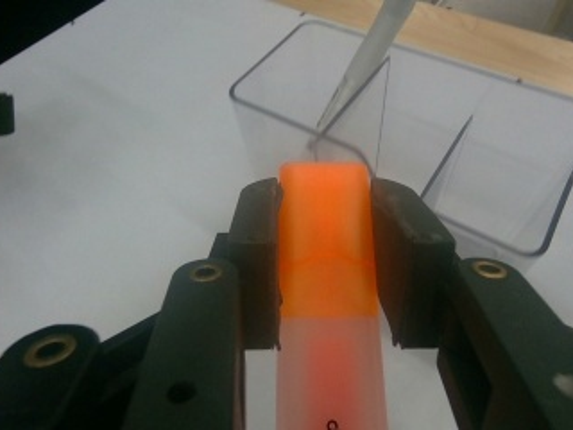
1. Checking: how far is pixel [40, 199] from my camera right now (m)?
It's about 0.271 m away.
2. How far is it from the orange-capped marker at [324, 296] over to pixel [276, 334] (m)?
Straight line: 0.013 m.
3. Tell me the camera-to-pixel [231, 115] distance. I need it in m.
0.299 m, roughly.
